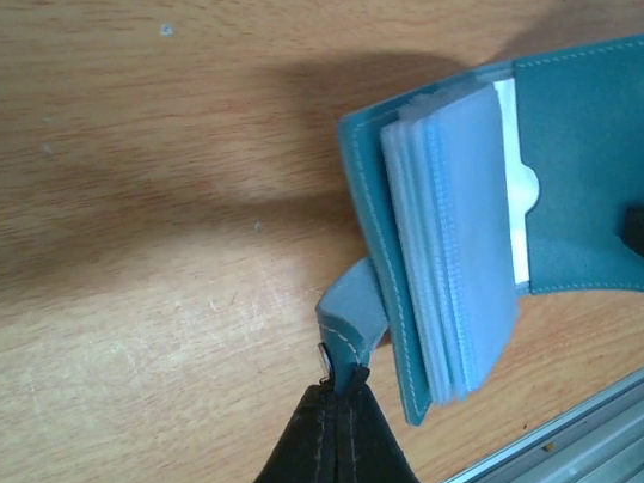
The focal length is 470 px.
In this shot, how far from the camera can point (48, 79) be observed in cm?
11.7

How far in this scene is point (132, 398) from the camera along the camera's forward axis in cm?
14.4

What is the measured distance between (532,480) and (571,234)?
6.08 inches

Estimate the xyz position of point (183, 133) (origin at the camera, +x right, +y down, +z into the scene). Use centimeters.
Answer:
(-3.9, -3.1, 13.4)

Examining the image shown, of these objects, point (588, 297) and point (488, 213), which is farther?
point (588, 297)

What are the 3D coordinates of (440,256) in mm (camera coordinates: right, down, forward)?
(32, 4, 126)

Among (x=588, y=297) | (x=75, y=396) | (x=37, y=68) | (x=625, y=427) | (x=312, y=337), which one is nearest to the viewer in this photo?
(x=37, y=68)

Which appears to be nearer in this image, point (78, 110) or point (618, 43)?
point (78, 110)

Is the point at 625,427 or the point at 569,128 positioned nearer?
the point at 569,128

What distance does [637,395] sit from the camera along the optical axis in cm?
29.1

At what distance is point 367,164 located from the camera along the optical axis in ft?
0.399

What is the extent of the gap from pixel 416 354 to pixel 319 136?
2.96 inches

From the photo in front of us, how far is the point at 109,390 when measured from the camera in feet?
0.459

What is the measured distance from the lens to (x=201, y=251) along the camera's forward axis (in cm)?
14.4

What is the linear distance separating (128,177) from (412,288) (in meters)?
0.085

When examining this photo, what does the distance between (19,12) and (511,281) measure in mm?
175

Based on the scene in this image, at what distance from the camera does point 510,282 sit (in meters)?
0.177

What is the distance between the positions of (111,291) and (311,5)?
10.3 centimetres

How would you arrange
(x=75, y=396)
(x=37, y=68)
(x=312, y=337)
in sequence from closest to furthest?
(x=37, y=68), (x=75, y=396), (x=312, y=337)

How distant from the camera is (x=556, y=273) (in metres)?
0.191

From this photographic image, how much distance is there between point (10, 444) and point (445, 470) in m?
0.178

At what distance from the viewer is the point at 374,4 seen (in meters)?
0.152

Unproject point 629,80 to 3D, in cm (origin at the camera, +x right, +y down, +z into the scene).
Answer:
(10.4, -5.5, 15.5)
